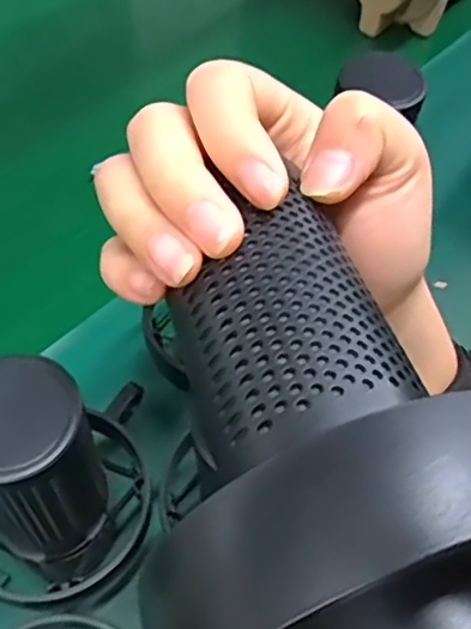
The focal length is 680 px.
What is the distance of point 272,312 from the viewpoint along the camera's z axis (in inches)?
6.38

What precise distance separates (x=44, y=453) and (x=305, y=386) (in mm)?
159

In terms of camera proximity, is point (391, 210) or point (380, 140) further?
point (391, 210)

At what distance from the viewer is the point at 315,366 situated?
151mm

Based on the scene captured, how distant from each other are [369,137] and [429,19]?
0.572 metres

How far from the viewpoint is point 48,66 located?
4.046 ft

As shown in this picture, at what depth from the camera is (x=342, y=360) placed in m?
0.152

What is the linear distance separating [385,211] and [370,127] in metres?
0.032

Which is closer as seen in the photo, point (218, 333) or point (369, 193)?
point (218, 333)

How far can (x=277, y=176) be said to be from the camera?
0.568 ft

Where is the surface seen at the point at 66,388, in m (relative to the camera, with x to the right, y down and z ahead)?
(-0.070, 0.030, 0.289)

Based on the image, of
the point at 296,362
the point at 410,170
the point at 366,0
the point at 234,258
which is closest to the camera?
the point at 296,362

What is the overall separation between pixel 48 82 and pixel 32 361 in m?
1.091

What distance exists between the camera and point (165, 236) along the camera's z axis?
0.177 metres

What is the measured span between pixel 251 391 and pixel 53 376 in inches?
6.20

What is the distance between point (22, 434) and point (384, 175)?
0.566 feet

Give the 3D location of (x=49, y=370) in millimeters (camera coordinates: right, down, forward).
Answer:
(-78, 23, 292)

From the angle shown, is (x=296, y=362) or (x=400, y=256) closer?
(x=296, y=362)

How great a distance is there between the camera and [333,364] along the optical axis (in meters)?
0.151

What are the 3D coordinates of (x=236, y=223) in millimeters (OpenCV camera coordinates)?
(0, -23, 171)

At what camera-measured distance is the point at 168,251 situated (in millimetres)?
176

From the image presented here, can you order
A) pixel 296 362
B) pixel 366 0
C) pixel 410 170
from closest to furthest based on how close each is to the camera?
pixel 296 362, pixel 410 170, pixel 366 0

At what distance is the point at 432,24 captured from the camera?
2.246 feet
